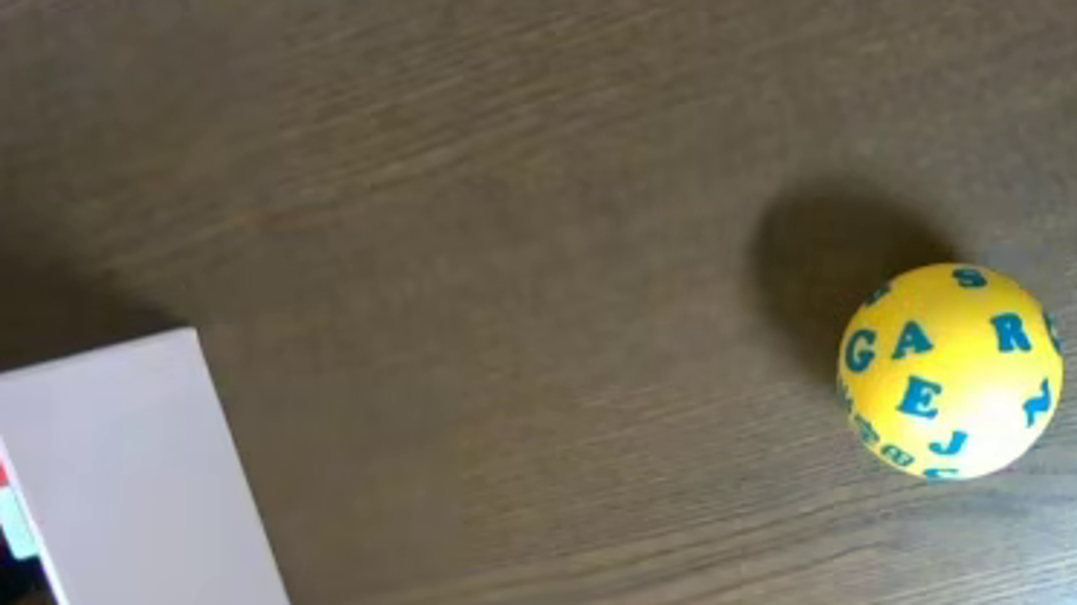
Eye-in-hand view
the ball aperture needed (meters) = 0.06
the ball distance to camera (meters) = 0.26
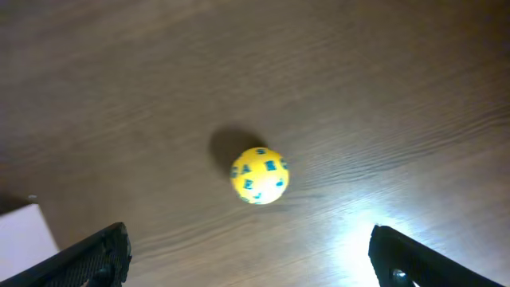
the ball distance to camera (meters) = 0.27
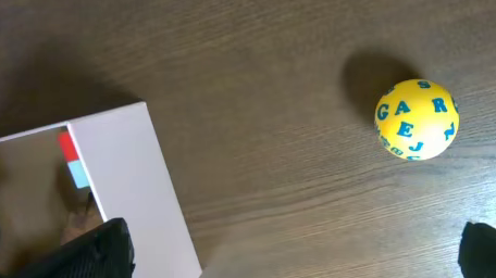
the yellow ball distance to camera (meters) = 0.26
